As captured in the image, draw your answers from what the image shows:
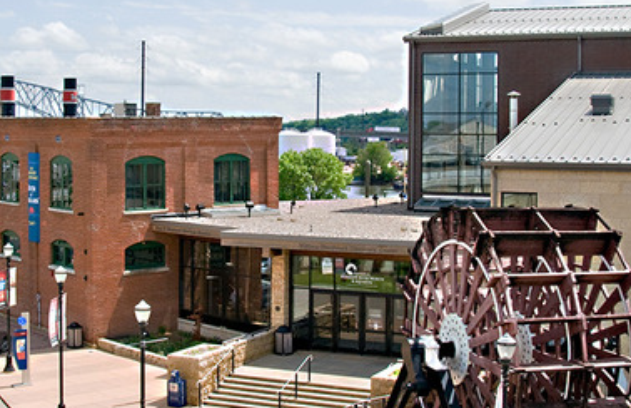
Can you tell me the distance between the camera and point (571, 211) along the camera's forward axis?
2457 centimetres

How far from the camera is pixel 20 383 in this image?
103 feet

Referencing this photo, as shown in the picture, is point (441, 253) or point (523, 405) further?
point (441, 253)

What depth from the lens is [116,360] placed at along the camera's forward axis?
1367 inches

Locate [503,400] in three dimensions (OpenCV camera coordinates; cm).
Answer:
(329, 343, 1832)

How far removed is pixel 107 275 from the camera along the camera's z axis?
3655 cm

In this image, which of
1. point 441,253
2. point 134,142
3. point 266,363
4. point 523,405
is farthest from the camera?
point 134,142

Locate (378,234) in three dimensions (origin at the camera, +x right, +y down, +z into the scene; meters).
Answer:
(1.95, 0.96, 32.26)

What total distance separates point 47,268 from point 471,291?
20.8m

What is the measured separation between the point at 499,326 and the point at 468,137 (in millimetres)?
21596

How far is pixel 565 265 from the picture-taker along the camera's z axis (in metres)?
22.0

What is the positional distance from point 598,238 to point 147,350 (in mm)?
17195

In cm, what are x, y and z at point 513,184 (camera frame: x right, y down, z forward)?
(599, -59, 3138)

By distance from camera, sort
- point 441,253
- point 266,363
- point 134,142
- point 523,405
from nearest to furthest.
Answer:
point 523,405, point 441,253, point 266,363, point 134,142

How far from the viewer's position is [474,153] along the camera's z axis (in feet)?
136

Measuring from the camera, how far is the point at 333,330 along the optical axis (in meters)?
33.3

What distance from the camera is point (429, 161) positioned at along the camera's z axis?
140 feet

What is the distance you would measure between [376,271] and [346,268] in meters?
1.01

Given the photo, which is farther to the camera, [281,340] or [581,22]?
[581,22]

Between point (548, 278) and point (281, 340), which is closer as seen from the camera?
point (548, 278)

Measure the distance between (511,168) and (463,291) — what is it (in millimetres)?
9144

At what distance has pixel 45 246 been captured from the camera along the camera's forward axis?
38441 millimetres

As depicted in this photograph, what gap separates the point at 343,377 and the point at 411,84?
52.6 ft
